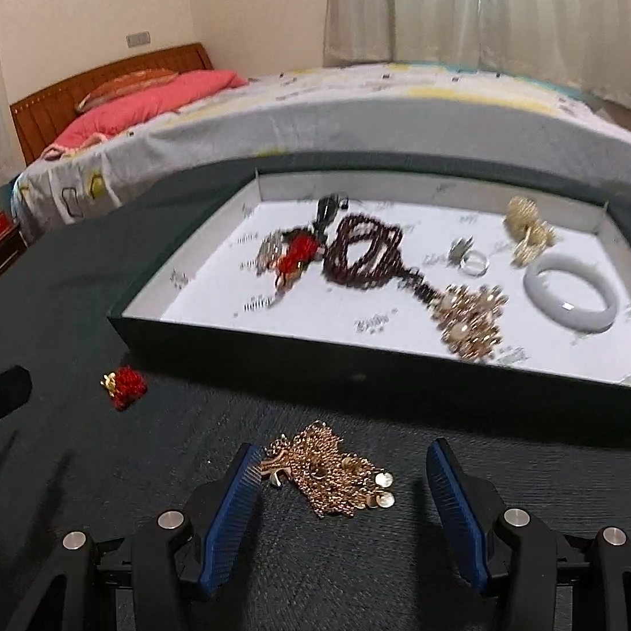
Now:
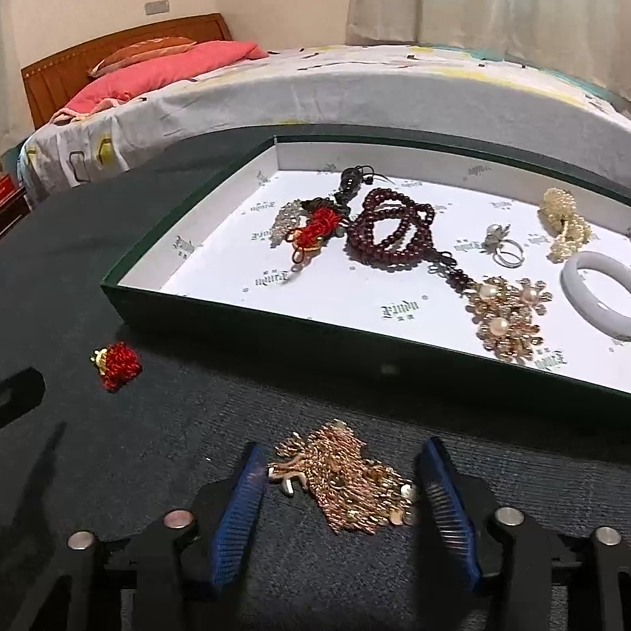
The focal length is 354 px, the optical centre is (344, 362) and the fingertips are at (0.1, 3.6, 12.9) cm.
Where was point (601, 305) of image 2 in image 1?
[564, 303]
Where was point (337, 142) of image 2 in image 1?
[314, 172]
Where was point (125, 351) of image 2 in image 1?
[131, 374]
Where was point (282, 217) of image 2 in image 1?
[266, 247]
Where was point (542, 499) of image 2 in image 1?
[507, 481]
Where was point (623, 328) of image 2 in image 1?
[585, 322]
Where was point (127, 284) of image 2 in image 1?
[131, 314]
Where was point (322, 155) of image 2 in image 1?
[300, 186]
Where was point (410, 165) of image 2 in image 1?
[382, 188]
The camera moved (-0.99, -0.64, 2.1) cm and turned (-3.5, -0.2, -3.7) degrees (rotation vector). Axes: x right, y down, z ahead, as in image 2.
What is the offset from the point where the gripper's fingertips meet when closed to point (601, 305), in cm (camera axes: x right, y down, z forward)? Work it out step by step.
In image 1: (564, 303)
Lens distortion: too large to triangulate
Estimated depth: about 15.5 cm
Right of the camera: about 14.2 cm
Down from the camera: about -3.1 cm
Offset = (right, down, depth) - fingertips = (14.2, -3.1, 15.5) - (0.1, 3.6, 12.9) = (14.1, -6.7, 2.6) cm
Between the fingers? no
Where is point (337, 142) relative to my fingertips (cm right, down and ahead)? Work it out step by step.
In image 1: (314, 172)
Lens distortion: too large to triangulate
Estimated depth: about 25.7 cm
Right of the camera: about -0.5 cm
Down from the camera: about -18.6 cm
Offset = (right, down, depth) - fingertips = (-0.5, -18.6, 25.7) - (0.1, 3.6, 12.9) = (-0.6, -22.2, 12.8) cm
Between the fingers? no
